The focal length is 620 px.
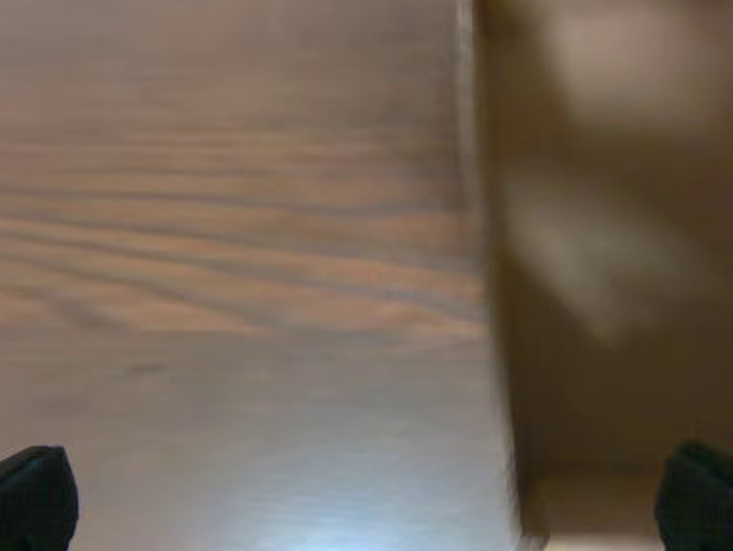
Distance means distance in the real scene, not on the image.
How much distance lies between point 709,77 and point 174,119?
22.9 cm

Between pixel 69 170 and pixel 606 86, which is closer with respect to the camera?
pixel 606 86

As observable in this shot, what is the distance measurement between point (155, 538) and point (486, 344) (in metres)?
0.159

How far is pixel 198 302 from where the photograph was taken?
0.886ft

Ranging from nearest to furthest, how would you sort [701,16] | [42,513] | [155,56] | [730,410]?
1. [42,513]
2. [730,410]
3. [701,16]
4. [155,56]

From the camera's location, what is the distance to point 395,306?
0.252m

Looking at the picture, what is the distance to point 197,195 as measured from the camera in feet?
0.913

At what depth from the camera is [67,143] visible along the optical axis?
29.7cm

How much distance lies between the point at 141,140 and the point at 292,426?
0.151 m

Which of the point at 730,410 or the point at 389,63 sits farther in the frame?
the point at 389,63

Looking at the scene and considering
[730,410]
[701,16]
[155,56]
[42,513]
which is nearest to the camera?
[42,513]

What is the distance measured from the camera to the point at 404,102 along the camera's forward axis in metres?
0.265

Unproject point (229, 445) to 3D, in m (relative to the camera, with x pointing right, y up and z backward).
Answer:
(-0.057, -0.070, -0.257)

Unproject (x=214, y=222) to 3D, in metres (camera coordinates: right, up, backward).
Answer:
(-0.068, 0.024, -0.274)

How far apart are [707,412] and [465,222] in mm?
113

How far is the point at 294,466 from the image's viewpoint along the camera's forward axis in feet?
0.822

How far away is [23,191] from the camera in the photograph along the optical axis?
298 millimetres

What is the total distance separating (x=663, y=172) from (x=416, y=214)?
97 mm

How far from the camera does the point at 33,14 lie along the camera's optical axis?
314 mm

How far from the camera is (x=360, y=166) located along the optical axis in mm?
264

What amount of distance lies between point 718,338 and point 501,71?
0.134 meters

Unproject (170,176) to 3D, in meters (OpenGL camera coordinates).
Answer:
(-0.090, 0.046, -0.283)

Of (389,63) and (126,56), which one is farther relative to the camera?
(126,56)
